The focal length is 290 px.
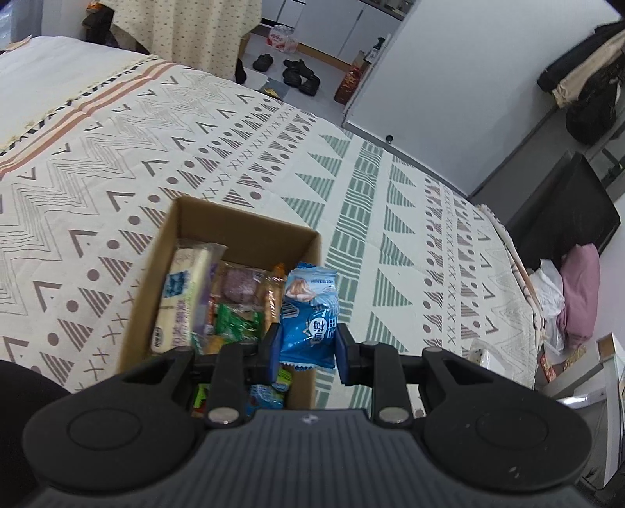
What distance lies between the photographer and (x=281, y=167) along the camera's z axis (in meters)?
0.497

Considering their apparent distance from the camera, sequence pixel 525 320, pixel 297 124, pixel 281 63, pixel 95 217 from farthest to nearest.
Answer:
pixel 281 63, pixel 297 124, pixel 525 320, pixel 95 217

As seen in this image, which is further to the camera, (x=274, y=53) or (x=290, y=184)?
(x=274, y=53)

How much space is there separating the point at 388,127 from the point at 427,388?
1.682 meters

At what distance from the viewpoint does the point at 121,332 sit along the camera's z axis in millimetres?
256

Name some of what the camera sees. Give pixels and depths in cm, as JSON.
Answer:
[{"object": "brown cardboard box", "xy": [250, 226], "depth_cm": 28.5}, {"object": "blue snack packet", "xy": [308, 312], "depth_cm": 14.2}, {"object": "bedspread", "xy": [351, 187], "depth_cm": 53.7}]

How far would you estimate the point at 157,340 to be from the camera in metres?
0.225

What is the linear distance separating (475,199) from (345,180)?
1.436m

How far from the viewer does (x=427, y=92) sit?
126.2cm

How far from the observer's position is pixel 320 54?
2156mm

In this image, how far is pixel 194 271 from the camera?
0.261m

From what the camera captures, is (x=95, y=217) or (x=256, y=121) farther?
(x=256, y=121)

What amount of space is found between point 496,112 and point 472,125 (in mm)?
168

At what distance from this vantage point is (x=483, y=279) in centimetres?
53.5

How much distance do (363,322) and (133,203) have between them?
0.352 meters

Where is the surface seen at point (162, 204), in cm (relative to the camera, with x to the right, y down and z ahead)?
(-20.0, -7.6, 35.6)

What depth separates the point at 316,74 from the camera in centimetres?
193.9

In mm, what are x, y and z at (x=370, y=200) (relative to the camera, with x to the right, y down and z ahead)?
(115, -113, 533)
